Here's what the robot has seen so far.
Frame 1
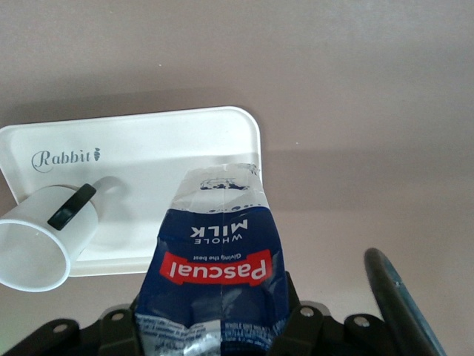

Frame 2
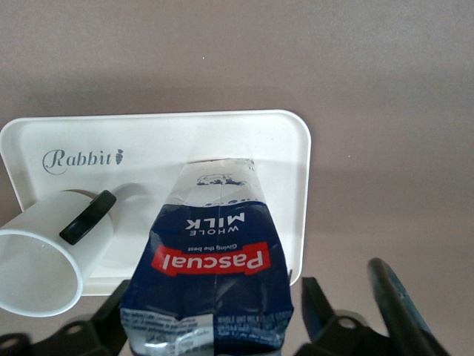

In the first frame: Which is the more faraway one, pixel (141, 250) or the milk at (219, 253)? Pixel (141, 250) is the farther one.
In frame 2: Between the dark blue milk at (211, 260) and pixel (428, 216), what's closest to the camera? The dark blue milk at (211, 260) sits closer.
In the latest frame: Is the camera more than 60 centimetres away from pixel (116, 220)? Nope
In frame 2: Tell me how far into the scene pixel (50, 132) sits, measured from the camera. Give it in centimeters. That's 28.3 centimetres.
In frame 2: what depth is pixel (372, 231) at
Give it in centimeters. Roughly 33.6 centimetres from the viewpoint.
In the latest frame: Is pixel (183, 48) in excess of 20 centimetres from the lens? Yep
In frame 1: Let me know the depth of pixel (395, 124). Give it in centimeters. Close to 33.2 centimetres.
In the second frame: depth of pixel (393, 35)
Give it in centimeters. The depth is 25.5 centimetres.
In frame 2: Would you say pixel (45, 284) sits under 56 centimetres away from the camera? Yep
